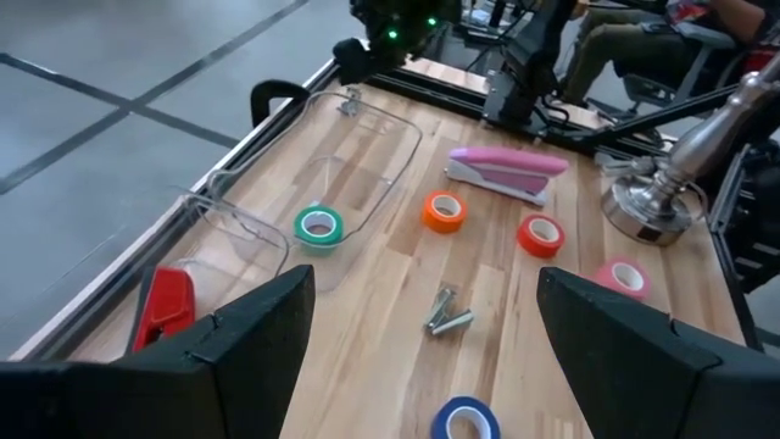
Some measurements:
If the robot grabbed the red stapler when it meant to grab the green tape roll, did it err to the right or left? left
Scanning the photo from top to bottom, which of the red stapler or the green tape roll would you reach first? the green tape roll
Which is horizontally closer to the image's right edge, the green tape roll or the red stapler? the green tape roll
